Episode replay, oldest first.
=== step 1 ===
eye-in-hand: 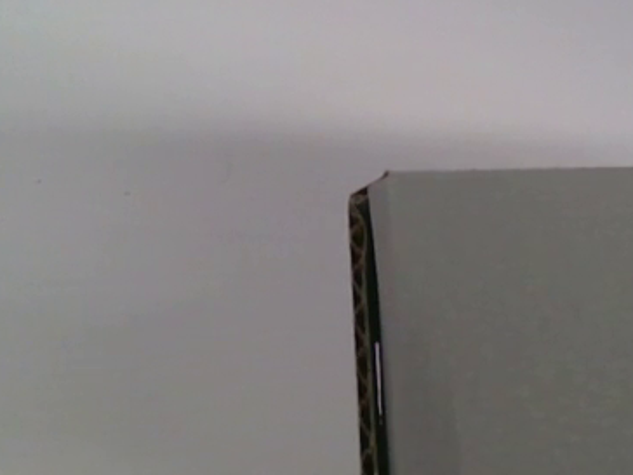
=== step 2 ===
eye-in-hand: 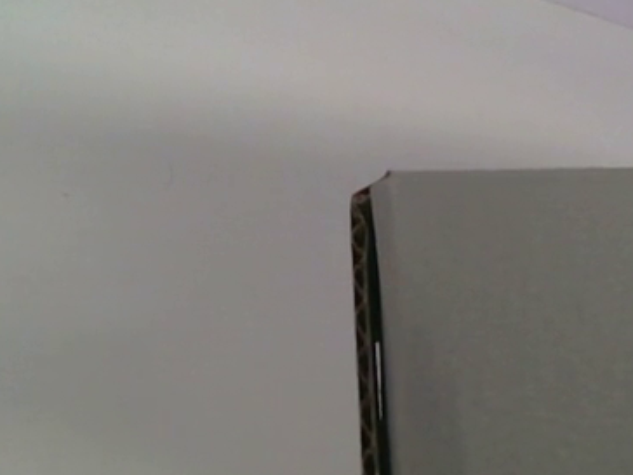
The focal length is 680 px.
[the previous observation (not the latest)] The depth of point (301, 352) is 254 millimeters.
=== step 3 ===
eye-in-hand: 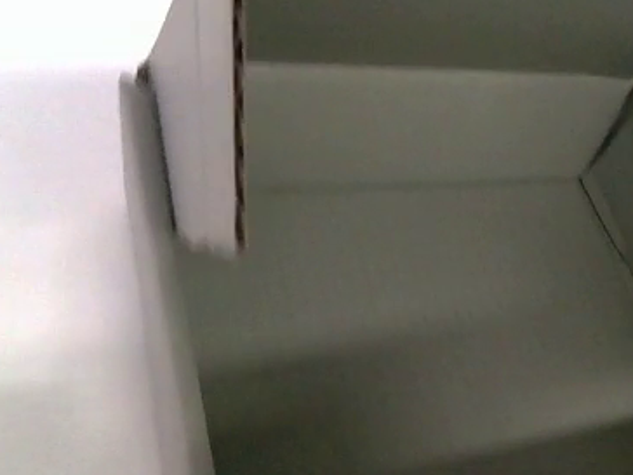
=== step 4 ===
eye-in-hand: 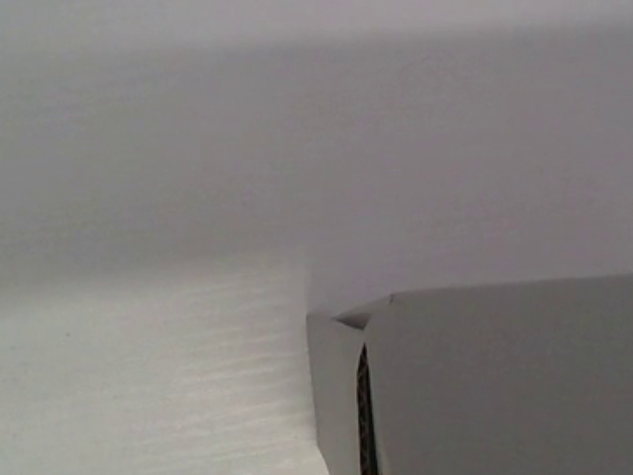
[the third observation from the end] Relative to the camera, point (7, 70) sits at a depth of 300 millimeters.
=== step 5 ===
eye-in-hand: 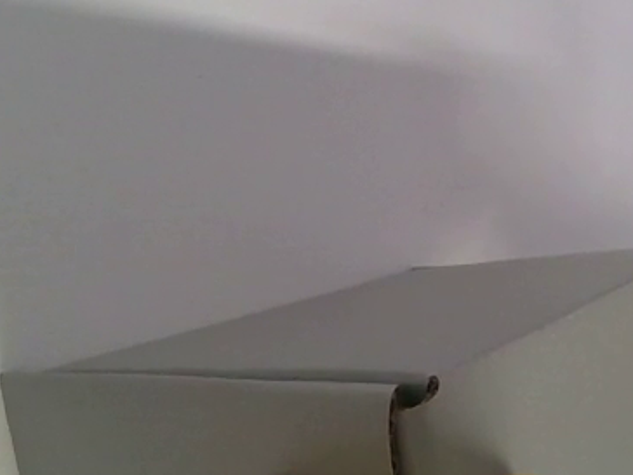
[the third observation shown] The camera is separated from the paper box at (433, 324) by 183 millimeters.
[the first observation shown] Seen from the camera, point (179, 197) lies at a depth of 278 millimeters.
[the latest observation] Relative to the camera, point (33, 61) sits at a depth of 155 millimeters.
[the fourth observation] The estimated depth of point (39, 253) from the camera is 187 millimeters.
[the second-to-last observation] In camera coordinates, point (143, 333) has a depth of 189 millimeters.
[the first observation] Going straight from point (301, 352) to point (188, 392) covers 44 millimeters.
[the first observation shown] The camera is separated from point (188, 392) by 232 millimeters.
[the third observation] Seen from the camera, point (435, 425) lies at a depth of 167 millimeters.
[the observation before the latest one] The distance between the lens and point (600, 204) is 204 millimeters.
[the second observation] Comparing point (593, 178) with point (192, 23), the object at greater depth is point (192, 23).
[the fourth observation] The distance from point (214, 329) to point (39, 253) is 50 millimeters.
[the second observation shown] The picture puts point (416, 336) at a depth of 64 millimeters.
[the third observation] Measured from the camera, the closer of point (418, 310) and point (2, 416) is point (2, 416).
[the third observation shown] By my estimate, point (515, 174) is 217 millimeters from the camera.
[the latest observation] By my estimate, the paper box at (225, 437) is 100 millimeters from the camera.
